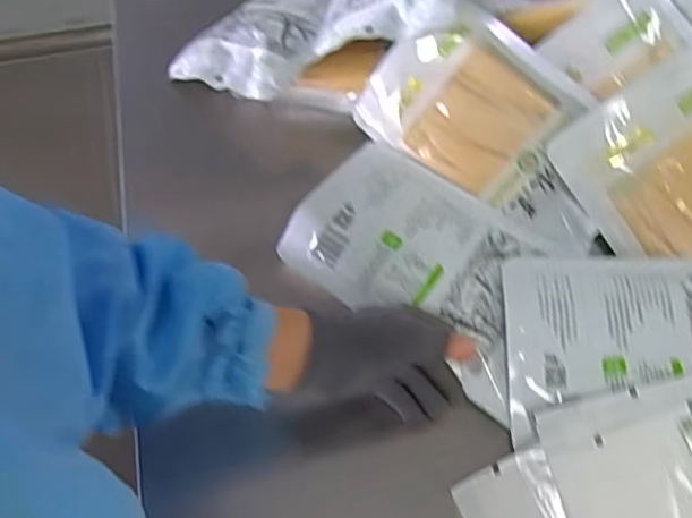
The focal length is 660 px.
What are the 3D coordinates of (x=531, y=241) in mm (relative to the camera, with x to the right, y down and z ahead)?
(169, -15, 597)

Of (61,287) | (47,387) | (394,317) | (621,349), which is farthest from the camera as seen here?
(621,349)

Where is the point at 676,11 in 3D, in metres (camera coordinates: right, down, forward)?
(0.268, -0.200, 0.528)

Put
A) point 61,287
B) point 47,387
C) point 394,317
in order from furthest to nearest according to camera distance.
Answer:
point 394,317
point 61,287
point 47,387

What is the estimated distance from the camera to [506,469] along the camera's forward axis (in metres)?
0.489

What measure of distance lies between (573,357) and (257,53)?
421 mm

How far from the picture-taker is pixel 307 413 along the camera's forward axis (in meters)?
0.588

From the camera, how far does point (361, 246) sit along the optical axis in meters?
0.563

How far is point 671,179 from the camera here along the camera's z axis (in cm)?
53.6

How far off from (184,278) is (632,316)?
0.355 metres

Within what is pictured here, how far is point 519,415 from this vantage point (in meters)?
0.521

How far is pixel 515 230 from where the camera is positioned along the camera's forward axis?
1.955 feet

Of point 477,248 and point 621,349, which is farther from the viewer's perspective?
point 477,248

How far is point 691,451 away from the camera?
483mm

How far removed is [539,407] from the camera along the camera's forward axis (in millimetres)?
519

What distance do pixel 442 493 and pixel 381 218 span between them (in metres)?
0.233

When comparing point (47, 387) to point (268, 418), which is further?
point (268, 418)

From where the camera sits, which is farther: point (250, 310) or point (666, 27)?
point (666, 27)

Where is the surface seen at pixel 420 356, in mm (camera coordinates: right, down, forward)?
(52, 68, 459)

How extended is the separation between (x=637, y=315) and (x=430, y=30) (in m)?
0.299

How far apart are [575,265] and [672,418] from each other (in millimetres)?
137

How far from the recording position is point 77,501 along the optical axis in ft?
1.000

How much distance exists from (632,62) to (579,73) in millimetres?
43
